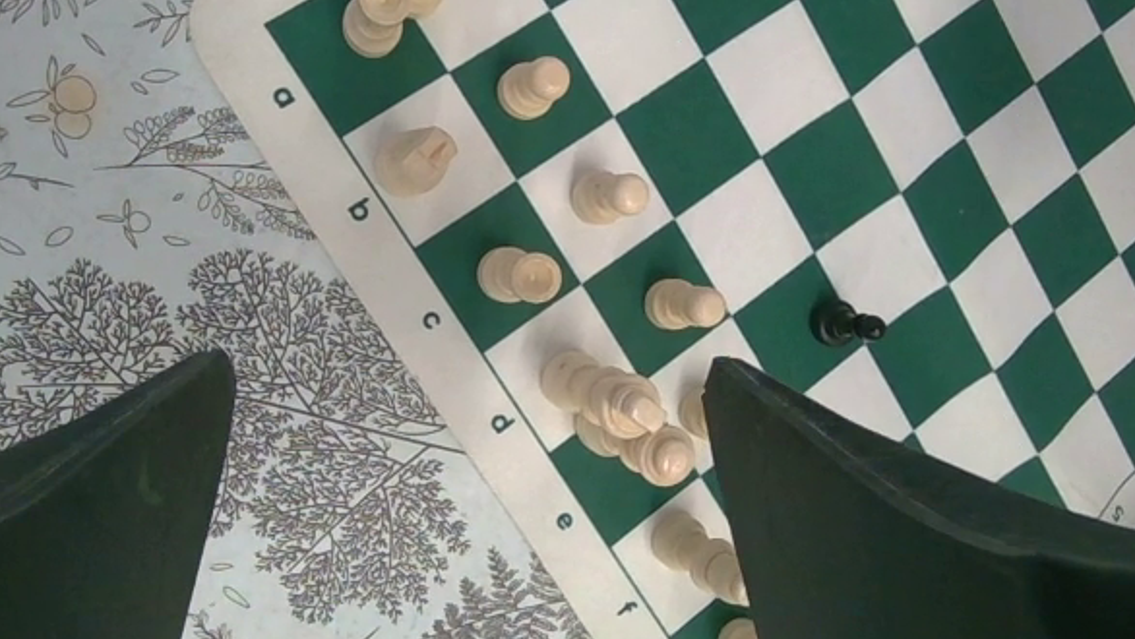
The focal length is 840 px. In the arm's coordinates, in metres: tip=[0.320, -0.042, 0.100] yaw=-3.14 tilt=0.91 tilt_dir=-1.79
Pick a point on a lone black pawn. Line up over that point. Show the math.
Lone black pawn: pixel (847, 324)
Spot straight below the gripper: (390, 337)
Error right in the image ≈ 0.148 m
Error up in the image ≈ 0.003 m
Image right, in the arm's axes = (cos(yaw), sin(yaw)) = (cos(-3.14), sin(-3.14)) = (-1.000, -0.002)
Image up, in the arm's axes = (-sin(yaw), cos(yaw)) = (0.002, -1.000)
Move = error right × image right + error up × image up = 0.148 × (-1.000, -0.002) + 0.003 × (0.002, -1.000) = (-0.148, -0.003) m
New position = tip + move = (0.320, -0.042) + (-0.148, -0.003) = (0.172, -0.045) m
Length of the move = √((-0.148)² + (-0.003)²) = 0.148 m
Lined up already (within 0.02 m)? 0.148 ≥ 0.02, so no
